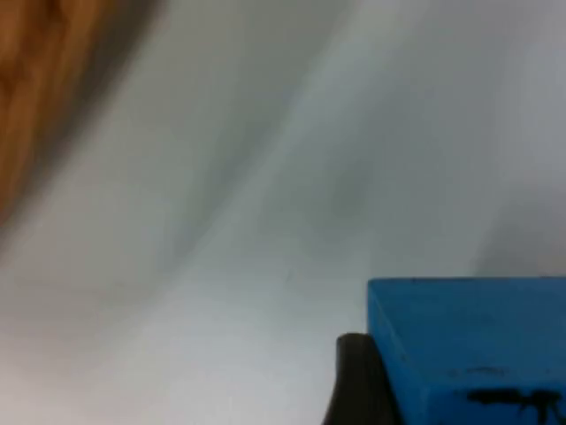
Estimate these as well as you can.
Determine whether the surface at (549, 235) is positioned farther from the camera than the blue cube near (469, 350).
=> Yes.
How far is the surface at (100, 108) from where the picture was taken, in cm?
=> About 17.2 centimetres from the camera.
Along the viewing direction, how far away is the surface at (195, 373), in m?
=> It's roughly 0.183 metres from the lens.
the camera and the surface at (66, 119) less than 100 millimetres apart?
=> No.
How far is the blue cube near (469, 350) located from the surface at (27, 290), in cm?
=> Looks like 14.7 centimetres.
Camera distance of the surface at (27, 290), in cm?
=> About 17.9 centimetres.
